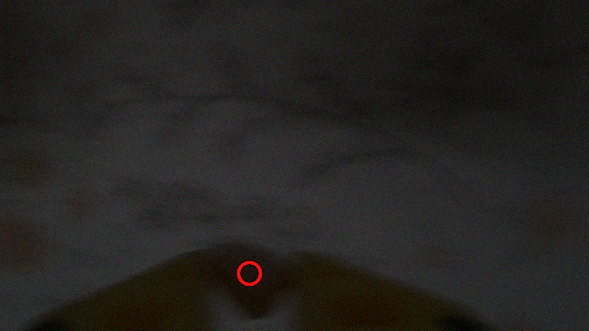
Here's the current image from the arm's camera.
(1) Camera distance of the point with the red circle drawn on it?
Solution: Approx. 83 mm
